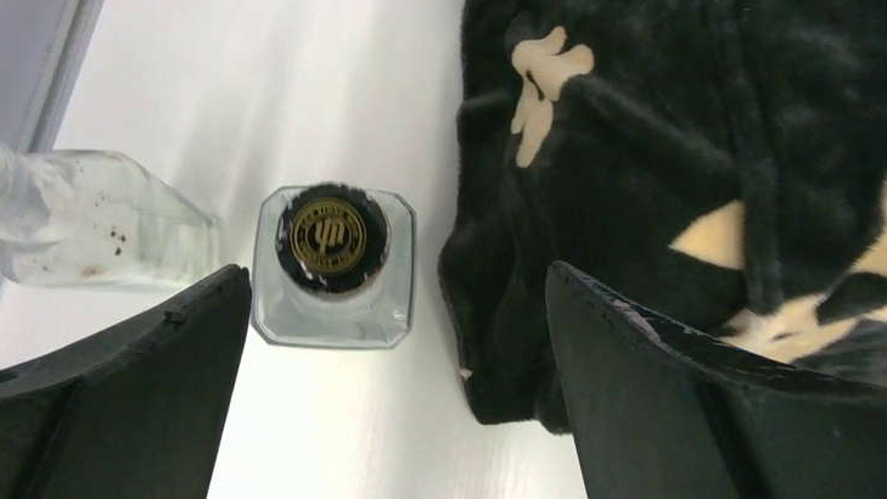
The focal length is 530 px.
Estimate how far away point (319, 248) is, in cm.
12.6
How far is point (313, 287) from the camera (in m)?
0.125
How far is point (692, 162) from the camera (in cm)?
23.8
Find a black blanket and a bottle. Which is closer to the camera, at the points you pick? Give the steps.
Black blanket: at (684, 118), depth ≈ 24.7 cm
Bottle: at (89, 225), depth ≈ 19.4 cm
Depths: 19.4 < 24.7
Closer to the camera: bottle
